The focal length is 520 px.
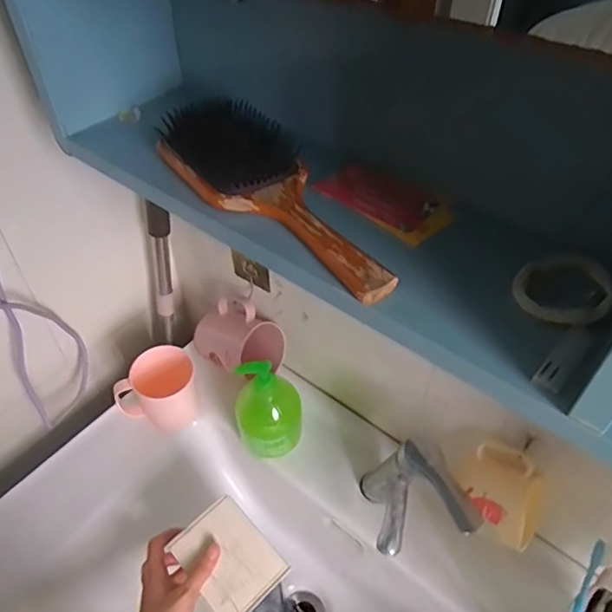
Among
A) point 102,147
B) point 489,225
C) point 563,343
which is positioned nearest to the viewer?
point 563,343

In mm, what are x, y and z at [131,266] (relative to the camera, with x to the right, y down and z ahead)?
(-248, -56, 738)

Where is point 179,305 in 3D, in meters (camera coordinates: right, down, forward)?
(-0.205, -0.001, 0.837)

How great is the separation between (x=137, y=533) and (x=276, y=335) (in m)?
0.320

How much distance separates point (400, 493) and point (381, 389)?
131 mm

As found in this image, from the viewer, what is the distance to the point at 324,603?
704 millimetres

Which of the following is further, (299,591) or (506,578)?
(299,591)

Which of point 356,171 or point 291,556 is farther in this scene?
point 291,556

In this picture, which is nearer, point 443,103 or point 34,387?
point 443,103

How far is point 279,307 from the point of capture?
68.9 centimetres

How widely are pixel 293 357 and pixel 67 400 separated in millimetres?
336

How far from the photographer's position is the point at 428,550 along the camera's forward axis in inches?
24.59

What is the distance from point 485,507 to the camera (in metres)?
0.525

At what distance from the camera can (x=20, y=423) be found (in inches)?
27.37

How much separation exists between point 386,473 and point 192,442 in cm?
28.3

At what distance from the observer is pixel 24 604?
56.6 centimetres

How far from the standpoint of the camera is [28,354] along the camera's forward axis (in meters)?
0.650

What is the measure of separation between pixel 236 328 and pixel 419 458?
1.052 feet

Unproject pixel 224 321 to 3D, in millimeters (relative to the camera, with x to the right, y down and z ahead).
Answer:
(-115, 21, 734)

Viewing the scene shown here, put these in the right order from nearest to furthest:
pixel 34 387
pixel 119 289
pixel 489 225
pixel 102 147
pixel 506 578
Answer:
pixel 489 225, pixel 102 147, pixel 506 578, pixel 34 387, pixel 119 289

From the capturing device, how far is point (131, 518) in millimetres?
681

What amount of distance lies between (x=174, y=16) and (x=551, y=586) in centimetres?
69.0

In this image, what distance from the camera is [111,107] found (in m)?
0.479
